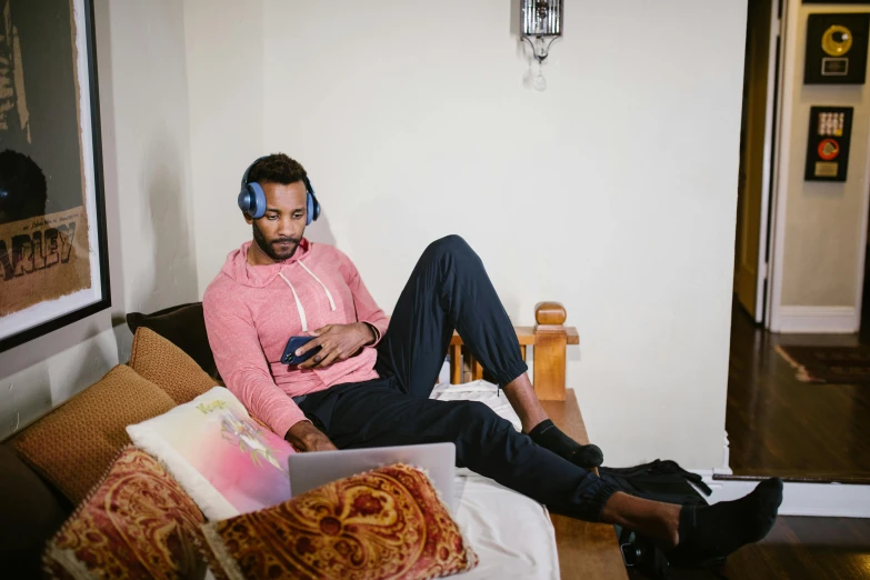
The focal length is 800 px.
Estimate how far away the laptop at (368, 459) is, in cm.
143.6
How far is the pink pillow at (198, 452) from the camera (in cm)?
150.7
